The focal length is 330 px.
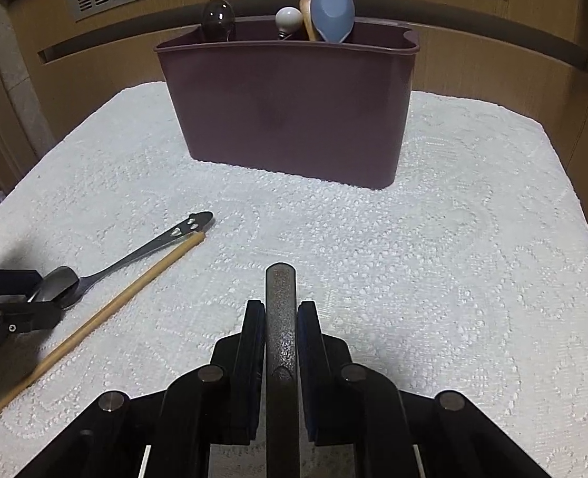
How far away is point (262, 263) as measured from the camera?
192 mm

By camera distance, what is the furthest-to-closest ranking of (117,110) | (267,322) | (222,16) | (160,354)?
(117,110) → (222,16) → (160,354) → (267,322)

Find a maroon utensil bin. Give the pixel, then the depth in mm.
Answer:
(287,107), 200 mm

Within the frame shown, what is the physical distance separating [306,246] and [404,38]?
0.15 meters

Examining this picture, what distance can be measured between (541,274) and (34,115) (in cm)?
80.6

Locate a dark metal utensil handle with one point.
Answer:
(280, 343)

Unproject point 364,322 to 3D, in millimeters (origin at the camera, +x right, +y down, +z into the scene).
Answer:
(37, 44, 162)

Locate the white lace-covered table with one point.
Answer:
[466,249]

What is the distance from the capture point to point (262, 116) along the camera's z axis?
21.2 cm

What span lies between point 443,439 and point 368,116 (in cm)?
17.8

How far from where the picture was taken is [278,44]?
0.545 feet

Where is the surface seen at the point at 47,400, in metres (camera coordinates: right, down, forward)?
(-0.141, 0.096, 0.130)

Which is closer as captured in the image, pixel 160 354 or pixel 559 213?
pixel 160 354

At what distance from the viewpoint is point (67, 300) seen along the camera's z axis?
0.567 ft

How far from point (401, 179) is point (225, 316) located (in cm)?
16.1

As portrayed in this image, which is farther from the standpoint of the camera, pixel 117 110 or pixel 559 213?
pixel 117 110

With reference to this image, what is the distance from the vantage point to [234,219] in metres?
0.22

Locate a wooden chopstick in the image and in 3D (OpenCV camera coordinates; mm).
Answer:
[102,315], at (-114, 47, 166)

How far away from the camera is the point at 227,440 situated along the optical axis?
6.5 centimetres

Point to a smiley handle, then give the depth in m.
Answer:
[156, 246], 0.202 m

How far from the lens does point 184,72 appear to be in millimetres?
202

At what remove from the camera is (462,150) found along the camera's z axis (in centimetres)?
25.6
